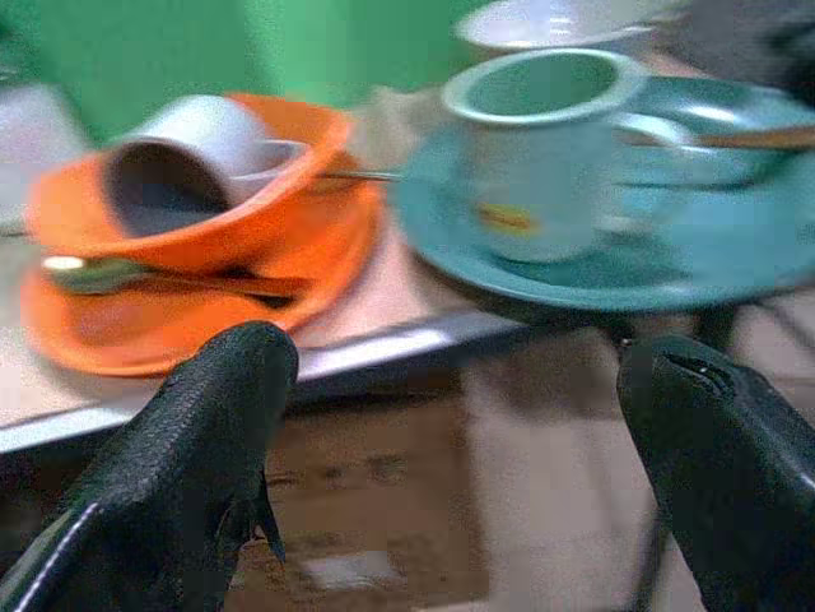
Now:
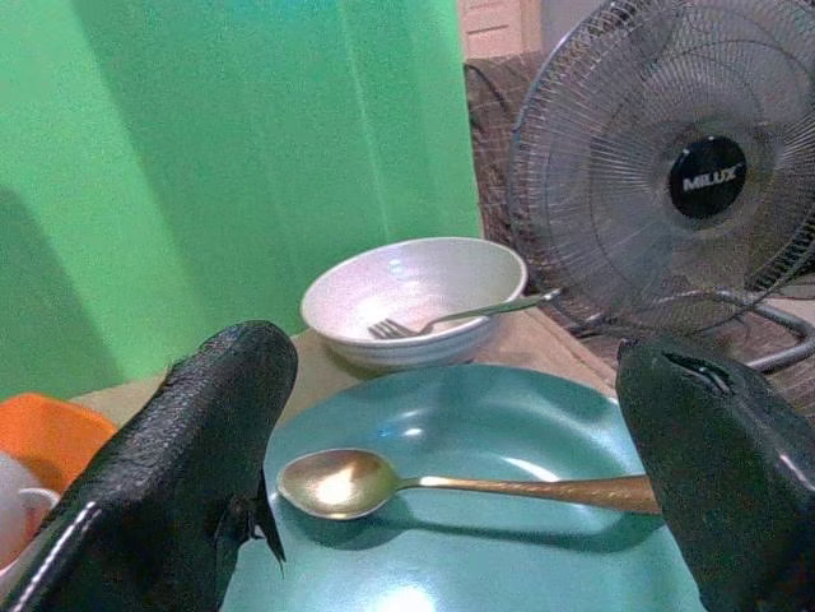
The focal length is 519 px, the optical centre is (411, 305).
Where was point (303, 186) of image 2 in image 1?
out of view
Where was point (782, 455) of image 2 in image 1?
on the gripper
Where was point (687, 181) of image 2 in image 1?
out of view
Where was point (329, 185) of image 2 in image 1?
out of view
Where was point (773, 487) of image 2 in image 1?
on the gripper
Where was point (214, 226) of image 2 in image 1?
out of view
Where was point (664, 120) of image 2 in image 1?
out of view
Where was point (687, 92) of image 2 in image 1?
out of view
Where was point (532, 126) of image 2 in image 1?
out of view
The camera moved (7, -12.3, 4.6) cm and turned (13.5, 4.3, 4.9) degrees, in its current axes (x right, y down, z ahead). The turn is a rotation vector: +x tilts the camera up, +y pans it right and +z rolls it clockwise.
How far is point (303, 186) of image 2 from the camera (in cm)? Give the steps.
Match in image 1: out of view, so can't triangulate
Depth ≈ 40.8 cm
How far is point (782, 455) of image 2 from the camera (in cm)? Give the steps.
Match in image 1: it moves with the camera, so can't triangulate
Depth ≈ 6.2 cm
